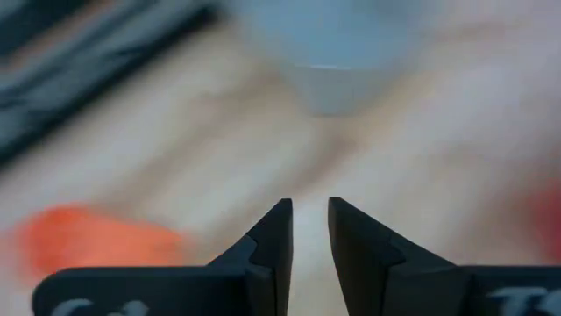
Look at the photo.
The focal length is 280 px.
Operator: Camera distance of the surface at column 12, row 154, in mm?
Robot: 295
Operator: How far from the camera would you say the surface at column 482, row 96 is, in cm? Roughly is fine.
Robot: 26
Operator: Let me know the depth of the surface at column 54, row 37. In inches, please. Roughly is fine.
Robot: 13
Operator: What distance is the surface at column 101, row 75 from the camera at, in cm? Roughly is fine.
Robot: 30
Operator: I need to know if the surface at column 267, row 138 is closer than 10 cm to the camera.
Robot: No
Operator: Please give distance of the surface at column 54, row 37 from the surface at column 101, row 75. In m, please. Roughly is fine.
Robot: 0.10
